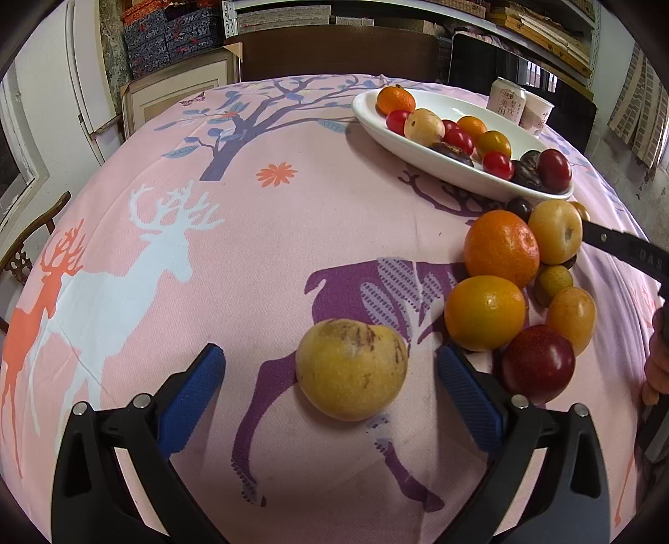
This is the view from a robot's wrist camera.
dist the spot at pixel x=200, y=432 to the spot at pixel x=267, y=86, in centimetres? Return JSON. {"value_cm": 50.7}
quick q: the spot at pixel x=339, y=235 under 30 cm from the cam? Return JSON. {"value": true}
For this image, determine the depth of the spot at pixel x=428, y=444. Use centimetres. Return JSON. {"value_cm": 8.9}
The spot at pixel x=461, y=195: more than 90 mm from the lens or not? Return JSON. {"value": true}
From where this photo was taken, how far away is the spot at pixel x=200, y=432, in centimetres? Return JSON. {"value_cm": 8.9}
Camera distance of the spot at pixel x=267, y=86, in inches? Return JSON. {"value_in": 14.6}
